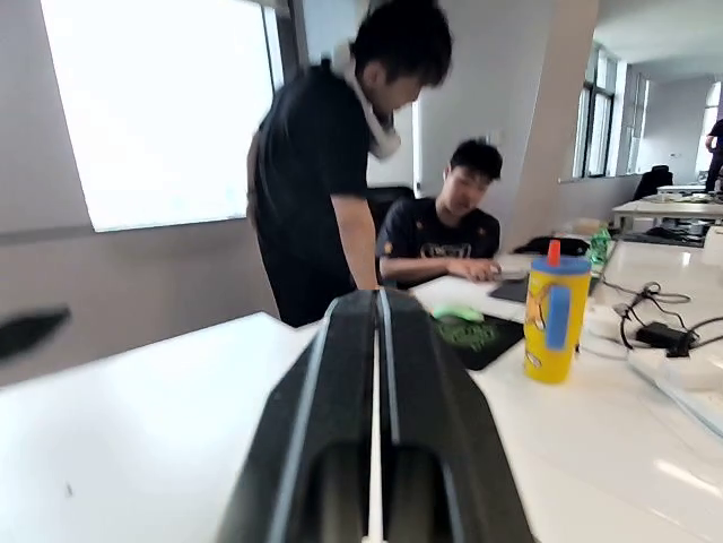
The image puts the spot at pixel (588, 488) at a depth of 38 cm.
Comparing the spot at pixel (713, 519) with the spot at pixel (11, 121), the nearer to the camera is the spot at pixel (713, 519).
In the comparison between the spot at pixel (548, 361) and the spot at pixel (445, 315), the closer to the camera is the spot at pixel (548, 361).
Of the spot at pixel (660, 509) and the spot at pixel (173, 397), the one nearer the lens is the spot at pixel (660, 509).
